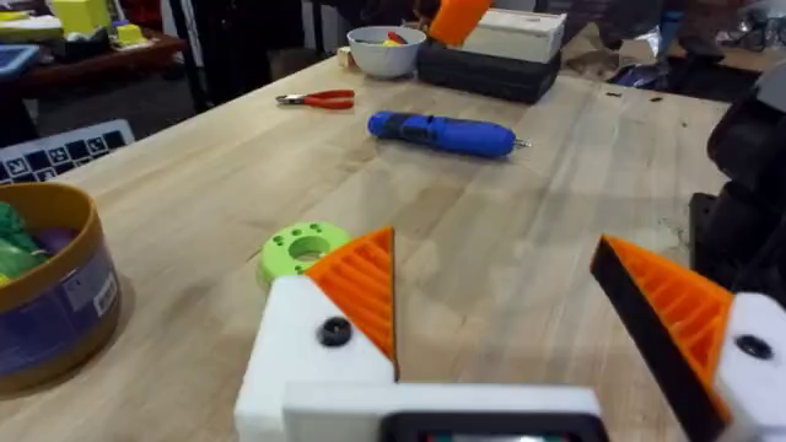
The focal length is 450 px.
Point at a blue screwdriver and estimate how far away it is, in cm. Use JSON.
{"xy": [443, 133], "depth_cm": 60.6}
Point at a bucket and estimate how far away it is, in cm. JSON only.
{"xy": [44, 289], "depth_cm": 28.5}
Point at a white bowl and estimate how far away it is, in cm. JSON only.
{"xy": [387, 49], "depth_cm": 80.4}
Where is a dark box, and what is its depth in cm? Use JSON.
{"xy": [493, 68], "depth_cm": 77.6}
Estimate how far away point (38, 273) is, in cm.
27.8
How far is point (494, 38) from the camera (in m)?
0.791
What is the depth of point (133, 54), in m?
1.366
